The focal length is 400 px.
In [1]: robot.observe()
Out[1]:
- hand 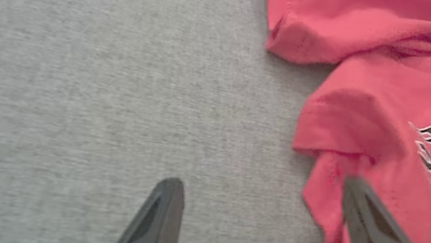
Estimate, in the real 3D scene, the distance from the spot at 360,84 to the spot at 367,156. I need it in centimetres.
Best guess: 2.8 centimeters.

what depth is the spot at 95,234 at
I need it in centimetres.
Looks like 11.8 centimeters.

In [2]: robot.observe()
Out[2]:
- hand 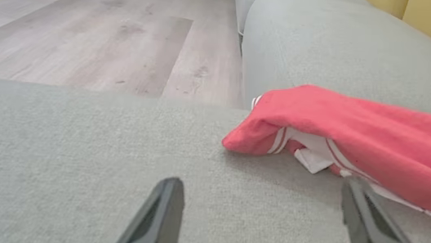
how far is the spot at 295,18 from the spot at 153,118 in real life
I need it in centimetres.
Somewhere around 74.9 centimeters.

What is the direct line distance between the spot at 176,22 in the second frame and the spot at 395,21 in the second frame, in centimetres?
Looks like 126.6 centimeters.

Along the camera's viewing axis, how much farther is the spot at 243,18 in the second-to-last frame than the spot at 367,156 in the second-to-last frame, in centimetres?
6.8 centimeters farther.

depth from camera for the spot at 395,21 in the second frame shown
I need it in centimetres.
Its depth is about 128.6 centimeters.

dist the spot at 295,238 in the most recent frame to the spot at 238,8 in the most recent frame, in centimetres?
Estimated: 188.0 centimeters.

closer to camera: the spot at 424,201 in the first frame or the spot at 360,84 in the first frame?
That would be the spot at 424,201 in the first frame.

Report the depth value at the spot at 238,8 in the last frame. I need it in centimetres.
Somewhere near 202.1 centimeters.

